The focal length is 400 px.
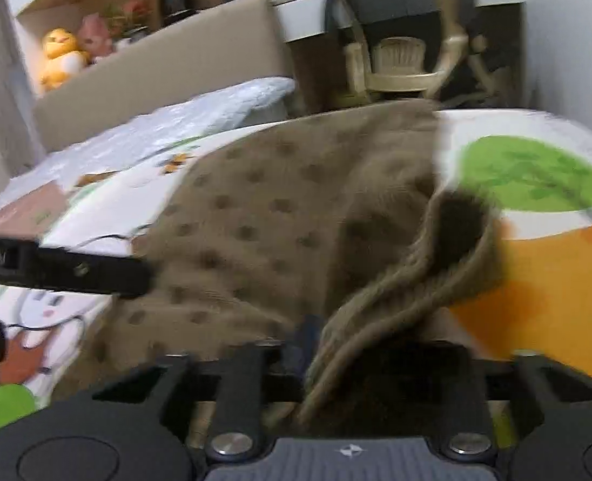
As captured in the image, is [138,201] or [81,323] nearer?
[81,323]

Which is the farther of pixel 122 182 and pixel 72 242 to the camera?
pixel 122 182

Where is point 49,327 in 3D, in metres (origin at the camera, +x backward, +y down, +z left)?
(-0.335, 0.083, 0.242)

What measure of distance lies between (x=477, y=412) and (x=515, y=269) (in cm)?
17.3

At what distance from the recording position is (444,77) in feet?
3.32

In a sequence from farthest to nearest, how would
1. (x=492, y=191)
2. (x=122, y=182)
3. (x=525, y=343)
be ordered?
(x=122, y=182) > (x=492, y=191) > (x=525, y=343)

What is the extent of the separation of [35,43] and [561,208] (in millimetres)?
2501

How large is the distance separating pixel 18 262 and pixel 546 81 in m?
1.50

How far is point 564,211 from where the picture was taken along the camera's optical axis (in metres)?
0.24

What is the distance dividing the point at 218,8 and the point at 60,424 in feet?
5.24

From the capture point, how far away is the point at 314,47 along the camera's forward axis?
4.985 ft

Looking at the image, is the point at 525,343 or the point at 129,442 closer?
the point at 129,442

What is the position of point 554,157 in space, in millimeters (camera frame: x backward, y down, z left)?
(-309, -76, -232)

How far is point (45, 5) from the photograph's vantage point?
5.533ft

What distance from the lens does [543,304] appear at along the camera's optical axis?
0.18 m

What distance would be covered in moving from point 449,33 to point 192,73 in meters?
0.99

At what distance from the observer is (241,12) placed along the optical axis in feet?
4.35

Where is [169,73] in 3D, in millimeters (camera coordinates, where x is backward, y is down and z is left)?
(-1505, -672, 535)

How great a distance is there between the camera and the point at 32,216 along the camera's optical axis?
2.036 feet

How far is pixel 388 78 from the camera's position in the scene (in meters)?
1.18

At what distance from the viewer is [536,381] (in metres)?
0.07

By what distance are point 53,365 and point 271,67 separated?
134.6 centimetres

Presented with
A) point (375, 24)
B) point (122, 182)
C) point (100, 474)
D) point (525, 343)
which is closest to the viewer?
point (100, 474)
